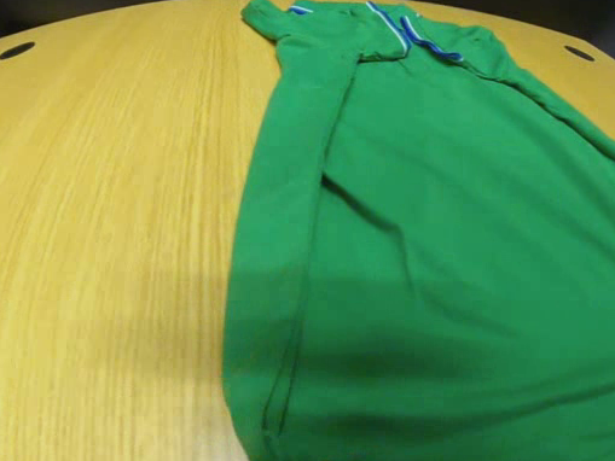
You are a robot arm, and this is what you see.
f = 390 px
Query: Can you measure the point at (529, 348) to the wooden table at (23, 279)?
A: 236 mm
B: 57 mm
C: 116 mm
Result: A
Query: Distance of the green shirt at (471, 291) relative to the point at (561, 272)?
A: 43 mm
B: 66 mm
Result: B
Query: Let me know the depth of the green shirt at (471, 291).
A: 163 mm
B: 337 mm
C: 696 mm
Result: A
